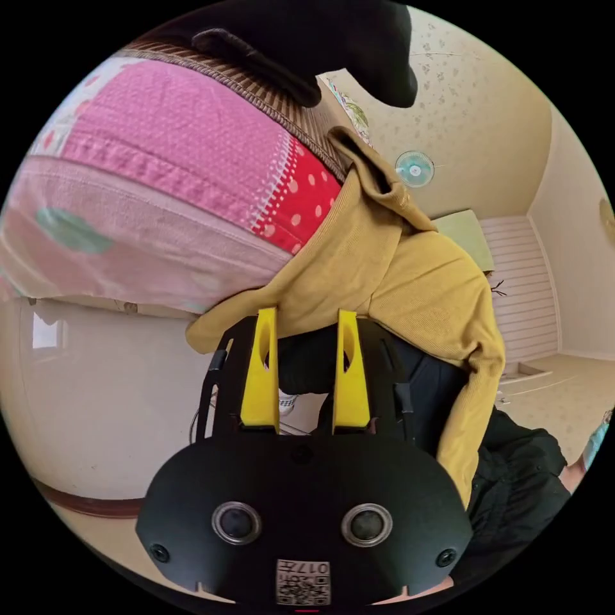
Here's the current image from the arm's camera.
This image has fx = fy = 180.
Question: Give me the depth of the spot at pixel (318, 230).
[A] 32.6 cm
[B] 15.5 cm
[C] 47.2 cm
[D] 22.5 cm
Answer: B

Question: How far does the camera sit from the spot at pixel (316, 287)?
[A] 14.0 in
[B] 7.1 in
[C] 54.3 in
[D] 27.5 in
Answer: B

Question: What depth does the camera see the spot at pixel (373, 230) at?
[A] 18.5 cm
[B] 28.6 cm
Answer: A

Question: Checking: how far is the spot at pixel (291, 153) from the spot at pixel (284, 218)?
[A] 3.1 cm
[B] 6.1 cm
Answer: B

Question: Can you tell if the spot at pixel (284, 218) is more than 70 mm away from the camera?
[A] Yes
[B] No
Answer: A

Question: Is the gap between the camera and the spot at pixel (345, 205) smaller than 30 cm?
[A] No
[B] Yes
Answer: B

